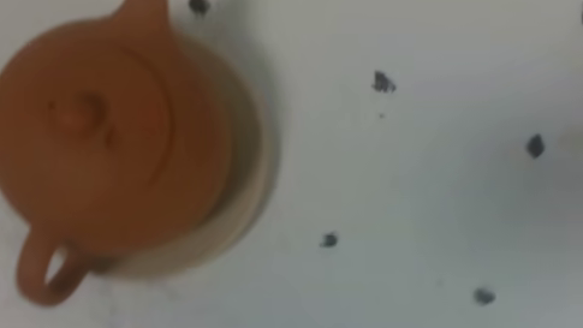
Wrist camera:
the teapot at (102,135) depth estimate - 9.6 inches
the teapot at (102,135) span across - 3.3 inches
